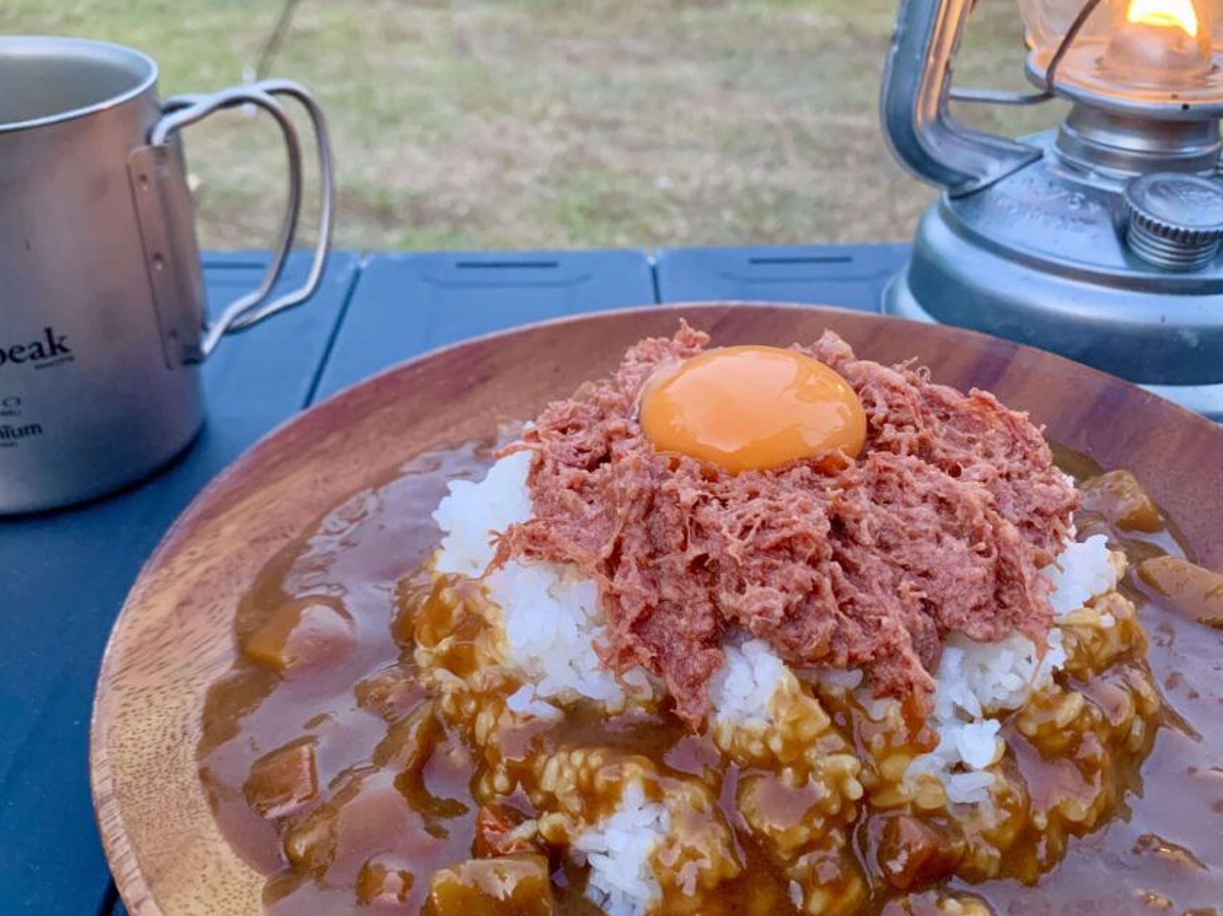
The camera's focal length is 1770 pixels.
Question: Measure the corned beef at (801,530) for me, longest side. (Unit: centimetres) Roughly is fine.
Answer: 10 cm

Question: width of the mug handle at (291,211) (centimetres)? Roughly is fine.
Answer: 4 cm

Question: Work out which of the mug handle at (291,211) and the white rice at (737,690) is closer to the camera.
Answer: The white rice

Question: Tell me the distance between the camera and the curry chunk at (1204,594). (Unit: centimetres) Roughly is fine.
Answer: 32 cm

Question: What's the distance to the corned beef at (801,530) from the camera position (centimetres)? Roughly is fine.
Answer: 30 cm

